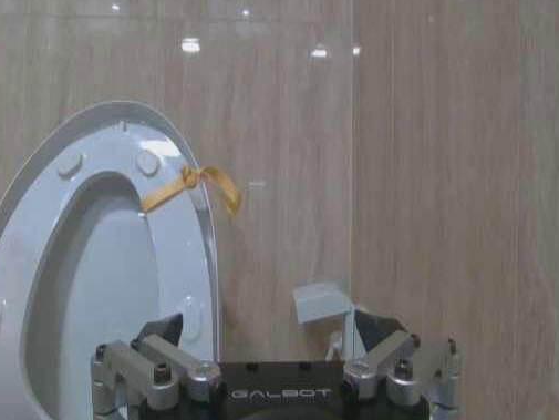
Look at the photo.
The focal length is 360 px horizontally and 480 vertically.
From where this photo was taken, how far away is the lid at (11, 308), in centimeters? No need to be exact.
Around 50 cm
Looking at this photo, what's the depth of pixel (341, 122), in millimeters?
Around 863 mm
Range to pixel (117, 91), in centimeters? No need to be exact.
Around 83 cm
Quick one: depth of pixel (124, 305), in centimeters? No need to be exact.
Around 57 cm
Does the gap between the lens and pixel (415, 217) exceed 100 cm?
No
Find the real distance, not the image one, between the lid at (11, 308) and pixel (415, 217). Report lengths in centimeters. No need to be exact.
Around 60 cm
